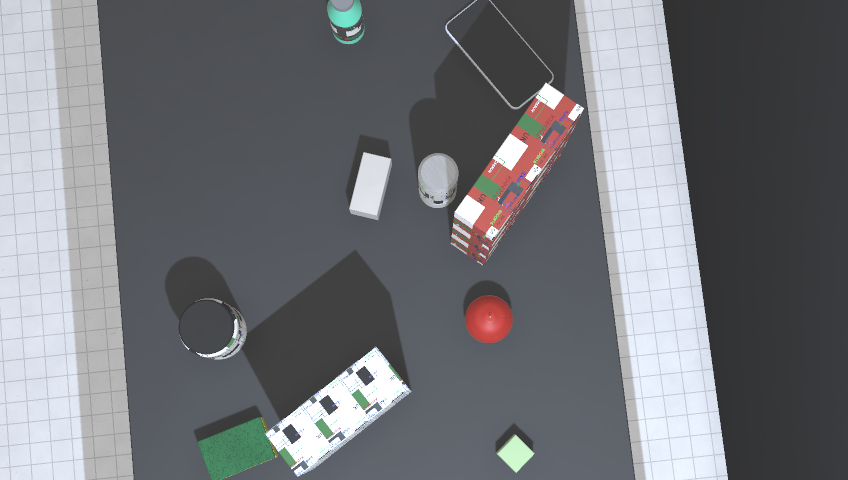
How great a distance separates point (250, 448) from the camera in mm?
1723

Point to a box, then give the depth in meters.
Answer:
[370,186], 1.759 meters

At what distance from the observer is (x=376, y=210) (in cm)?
175.5

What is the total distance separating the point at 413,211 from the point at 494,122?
0.171 m

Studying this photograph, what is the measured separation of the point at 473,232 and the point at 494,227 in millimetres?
61

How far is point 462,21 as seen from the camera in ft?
5.999

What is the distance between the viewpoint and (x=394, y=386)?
154.1 cm

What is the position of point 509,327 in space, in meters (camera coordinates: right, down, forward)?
(0.116, 0.118, 1.735)

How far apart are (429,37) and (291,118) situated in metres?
0.229

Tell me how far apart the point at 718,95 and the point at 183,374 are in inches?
39.97

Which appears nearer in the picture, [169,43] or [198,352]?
[198,352]

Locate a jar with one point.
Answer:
(212, 329)

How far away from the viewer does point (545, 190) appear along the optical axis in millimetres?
1804

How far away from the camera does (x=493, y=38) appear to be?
1.825m

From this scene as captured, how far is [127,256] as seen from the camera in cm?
179.4

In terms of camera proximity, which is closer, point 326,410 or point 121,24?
point 326,410

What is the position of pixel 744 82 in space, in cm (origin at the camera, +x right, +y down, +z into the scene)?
(49.9, -24.5, 199.8)

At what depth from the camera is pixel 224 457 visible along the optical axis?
1722 mm

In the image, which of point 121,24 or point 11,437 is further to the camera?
point 11,437
